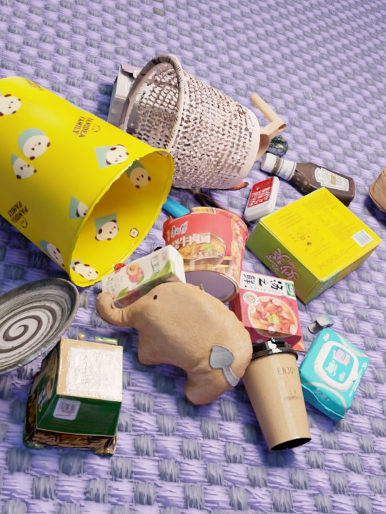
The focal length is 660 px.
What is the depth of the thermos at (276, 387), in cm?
92.4
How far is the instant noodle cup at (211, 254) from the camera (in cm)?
101.5
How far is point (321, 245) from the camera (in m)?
1.15
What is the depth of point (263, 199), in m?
1.20
